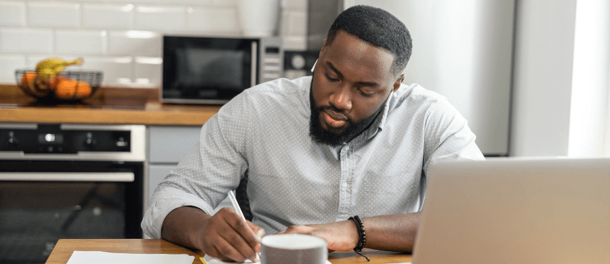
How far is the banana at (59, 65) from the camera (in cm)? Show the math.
Edge pixels: (38, 76), (82, 58)
Physical size: about 20.1 cm
Size in pixels = sqrt((82 - 38)^2 + (76 - 58)^2) = 48 px
Focal length: about 530 px
Distance = focal length * physical size / size in pixels = 530 * 20.1 / 48 = 221.9 cm
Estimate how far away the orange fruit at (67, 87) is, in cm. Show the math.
Edge pixels: (55, 88), (76, 88)
Physical size: about 9.1 cm
Size in pixels = 76 - 55 = 21 px
Distance = focal length * physical size / size in pixels = 530 * 9.1 / 21 = 229.7 cm
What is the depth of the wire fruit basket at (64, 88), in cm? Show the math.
Edge pixels: (17, 84), (101, 86)
Physical size: about 34.9 cm
Size in pixels = sqrt((101 - 17)^2 + (86 - 84)^2) = 84 px
Distance = focal length * physical size / size in pixels = 530 * 34.9 / 84 = 220.2 cm
